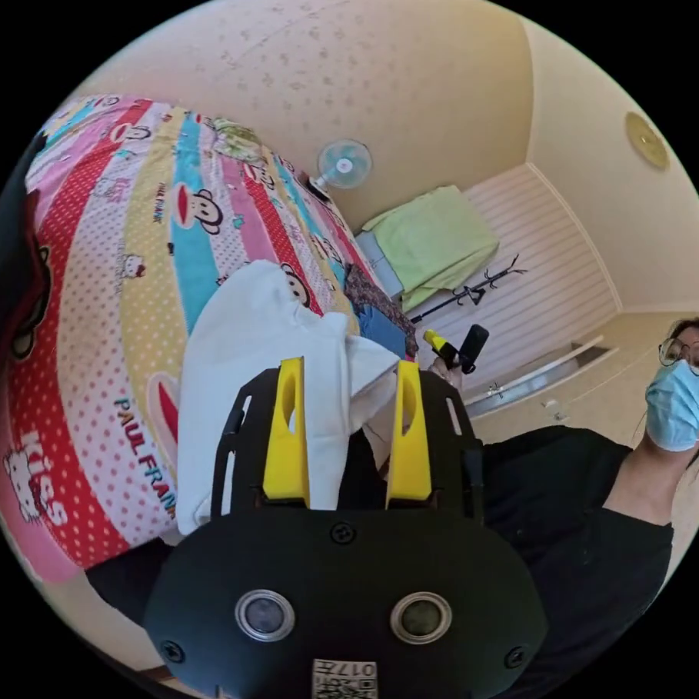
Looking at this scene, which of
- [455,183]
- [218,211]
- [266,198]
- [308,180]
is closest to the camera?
[218,211]

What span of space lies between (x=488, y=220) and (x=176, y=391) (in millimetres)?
2967

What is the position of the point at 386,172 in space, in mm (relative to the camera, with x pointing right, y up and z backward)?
(322, 1605, -1588)

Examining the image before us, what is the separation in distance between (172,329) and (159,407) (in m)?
0.133

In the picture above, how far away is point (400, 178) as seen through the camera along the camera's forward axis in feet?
5.535

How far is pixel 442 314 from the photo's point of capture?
2.379 meters

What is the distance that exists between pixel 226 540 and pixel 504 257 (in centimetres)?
282.1

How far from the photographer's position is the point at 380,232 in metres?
2.158

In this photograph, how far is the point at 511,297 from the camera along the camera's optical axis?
2012mm

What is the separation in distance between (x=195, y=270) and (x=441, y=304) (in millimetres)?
2300

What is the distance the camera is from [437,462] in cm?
6.6

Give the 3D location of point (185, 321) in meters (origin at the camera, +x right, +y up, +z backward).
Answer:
(-0.281, 0.052, -0.312)

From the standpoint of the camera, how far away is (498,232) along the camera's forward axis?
1.938 meters

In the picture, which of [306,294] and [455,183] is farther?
[455,183]

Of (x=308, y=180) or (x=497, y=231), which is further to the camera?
(x=497, y=231)

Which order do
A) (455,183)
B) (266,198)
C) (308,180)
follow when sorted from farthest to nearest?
(455,183) → (308,180) → (266,198)

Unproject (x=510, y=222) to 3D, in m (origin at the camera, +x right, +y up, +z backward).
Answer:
(1.841, 1.502, -1.854)

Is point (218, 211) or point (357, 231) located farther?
point (357, 231)

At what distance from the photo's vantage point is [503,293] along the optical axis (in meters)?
2.042

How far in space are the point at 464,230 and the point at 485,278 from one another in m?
0.573

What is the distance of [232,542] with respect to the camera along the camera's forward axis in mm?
38

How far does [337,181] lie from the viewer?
4.093 feet

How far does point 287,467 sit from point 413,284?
2256mm
